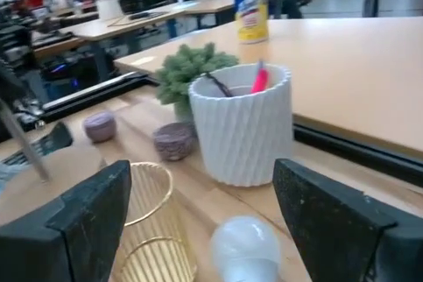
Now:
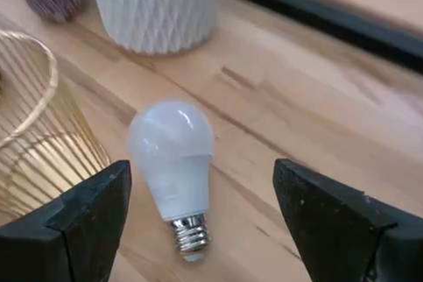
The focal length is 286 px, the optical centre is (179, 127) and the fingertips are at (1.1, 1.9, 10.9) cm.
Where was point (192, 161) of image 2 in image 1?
[260, 264]
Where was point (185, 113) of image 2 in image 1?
[258, 227]
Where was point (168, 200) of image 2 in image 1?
out of view
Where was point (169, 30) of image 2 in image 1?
[251, 168]
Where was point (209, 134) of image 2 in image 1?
[277, 248]
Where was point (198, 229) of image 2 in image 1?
out of view
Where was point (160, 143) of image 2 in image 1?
[236, 246]
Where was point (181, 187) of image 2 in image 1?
out of view
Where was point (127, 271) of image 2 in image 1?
out of view
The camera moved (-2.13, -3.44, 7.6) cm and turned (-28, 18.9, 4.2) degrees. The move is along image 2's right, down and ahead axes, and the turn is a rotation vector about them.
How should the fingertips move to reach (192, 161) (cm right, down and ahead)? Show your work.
Match in image 1: (260, 264)
Lens distortion: small
Without the rotation = (260, 264) rotated by (28, -18.9, -4.2) degrees = (163, 110)
Disparity in y = 110 - 161 = -51 px
Pixels from centre = 110 - 127 = -17 px
Depth = (focal length * move down - pixels from centre * move ahead) / disparity = (286 * (-3.44) - (-17) * 7.6) / (-51) = (-983.84 - (-129.2)) / (-51) = -854.64 / (-51) = 16.8 cm
Right of the camera = (x - centre x) * depth / focal length = (192 - 179) * 16.8 / 286 = 0.8 cm
Down from the camera = (y - centre y) * depth / focal length = (161 - 127) * 16.8 / 286 = 2.0 cm
Offset = (right, down, depth) - fingertips = (0.8, 2.0, 16.8) - (1.1, 1.9, 10.9) = (-0.3, 0.1, 5.9) cm
Between the fingers? no
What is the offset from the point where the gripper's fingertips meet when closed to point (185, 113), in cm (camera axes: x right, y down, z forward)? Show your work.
Match in image 1: (258, 227)
Lens distortion: small
Without the rotation = (258, 227) rotated by (28, -18.9, -4.2) degrees = (160, 79)
Disparity in y = 79 - 113 = -34 px
Pixels from centre = 79 - 127 = -48 px
Depth = (focal length * move down - pixels from centre * move ahead) / disparity = (286 * (-3.44) - (-48) * 7.6) / (-34) = (-983.84 - (-364.8)) / (-34) = -619.04 / (-34) = 18.2 cm
Right of the camera = (x - centre x) * depth / focal length = (185 - 179) * 18.2 / 286 = 0.4 cm
Down from the camera = (y - centre y) * depth / focal length = (113 - 127) * 18.2 / 286 = -0.9 cm
Offset = (right, down, depth) - fingertips = (0.4, -0.9, 18.2) - (1.1, 1.9, 10.9) = (-0.7, -2.8, 7.3) cm
Between the fingers? no
